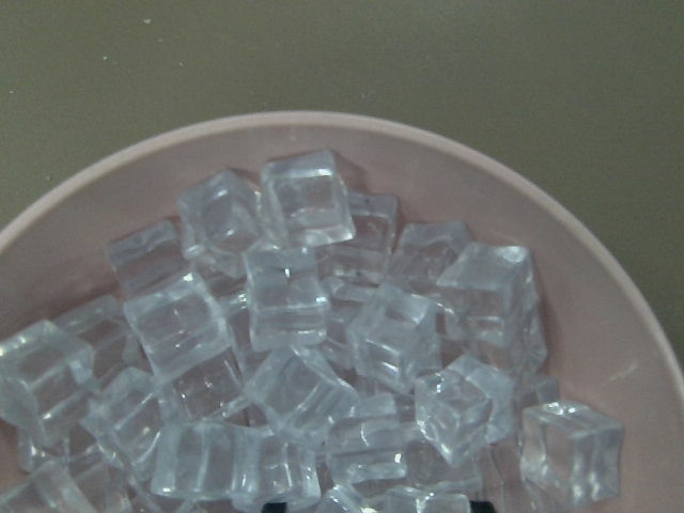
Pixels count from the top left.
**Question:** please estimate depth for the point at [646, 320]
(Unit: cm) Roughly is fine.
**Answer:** around 13 cm

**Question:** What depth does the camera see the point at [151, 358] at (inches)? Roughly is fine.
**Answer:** around 6 in

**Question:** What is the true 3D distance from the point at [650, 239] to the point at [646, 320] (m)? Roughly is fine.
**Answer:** around 0.12 m

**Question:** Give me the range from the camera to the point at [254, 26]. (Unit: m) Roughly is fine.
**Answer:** around 0.22 m

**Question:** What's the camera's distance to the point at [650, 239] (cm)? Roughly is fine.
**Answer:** around 23 cm

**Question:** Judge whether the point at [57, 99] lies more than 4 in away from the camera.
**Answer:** yes

